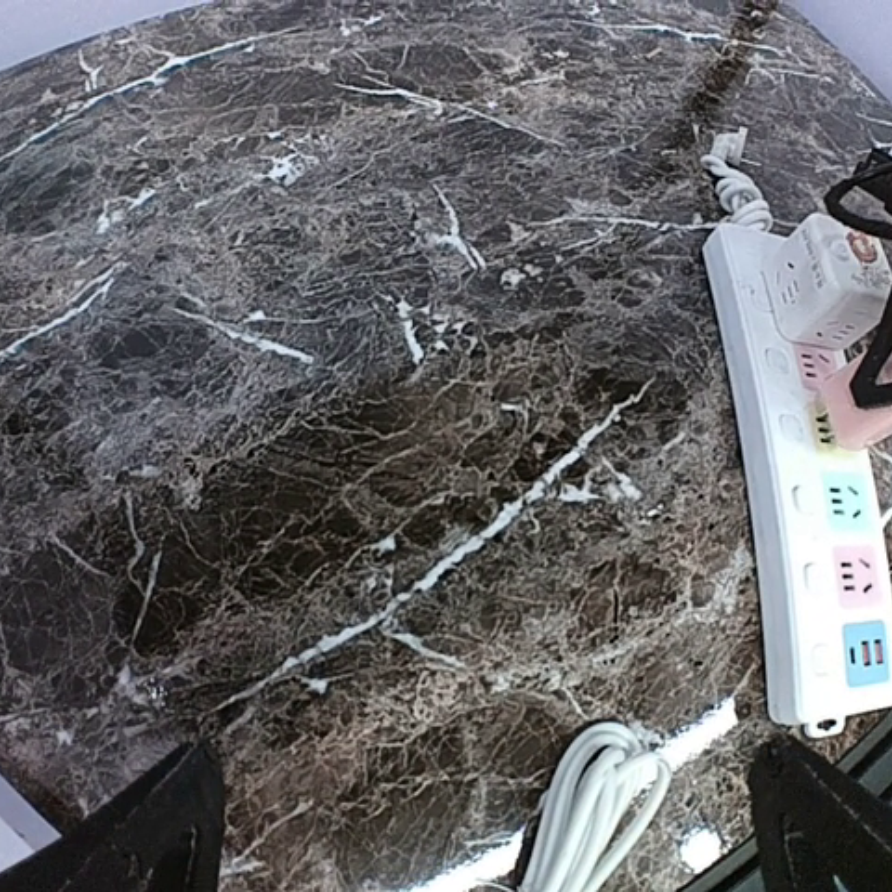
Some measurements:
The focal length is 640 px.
Operator: Which direction of camera yaw, right or left, would take the power strip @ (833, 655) farther from the middle of the image? Return JSON.
Robot: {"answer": "left"}
Operator: Suppose the wrist-camera picture is spun 180 degrees. Of the plug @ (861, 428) or the power strip, which ends up closer to the image's bottom? Return JSON.
Robot: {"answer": "the plug"}
Operator: If the photo is rotated 90 degrees clockwise, which ends up farther right: the plug or the power strip? Return JSON.
Robot: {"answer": "the plug"}
